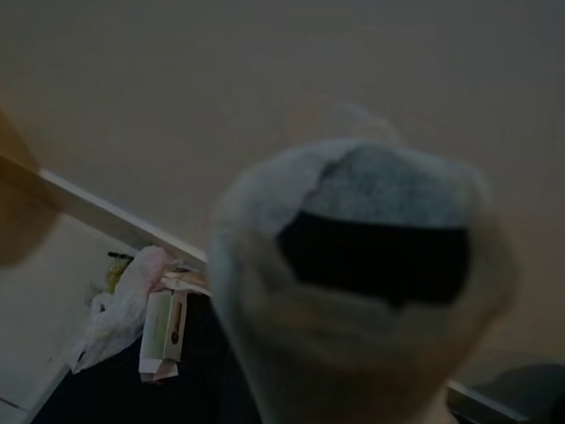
Query: From where the camera stands, is the surface at column 57, row 171 or the surface at column 422, row 108 closer?
A) the surface at column 422, row 108
B) the surface at column 57, row 171
Result: A) the surface at column 422, row 108
Query: Checking: how far is the surface at column 161, row 302 from my camera right now?
A) 40.0 in
B) 12.9 in
C) 27.4 in
D) 18.8 in
Result: C) 27.4 in
Query: Is the surface at column 156, row 117 further away from the camera than the surface at column 557, row 131?
A) Yes
B) No
Result: A) Yes
Query: Camera-wise, the surface at column 46, row 343 or the surface at column 488, row 80, which is closer?
A) the surface at column 46, row 343
B) the surface at column 488, row 80
Result: B) the surface at column 488, row 80
Query: how far is the surface at column 161, row 302 from the surface at column 557, row 131 in real life
A) 15.8 in
B) 35.0 in
C) 23.5 in
D) 10.6 in
Result: C) 23.5 in
Query: Measure how far the surface at column 46, row 343 and the surface at column 488, row 80 are from each other.
A) 39.1 in
B) 18.8 in
C) 56.4 in
D) 27.1 in
Result: D) 27.1 in
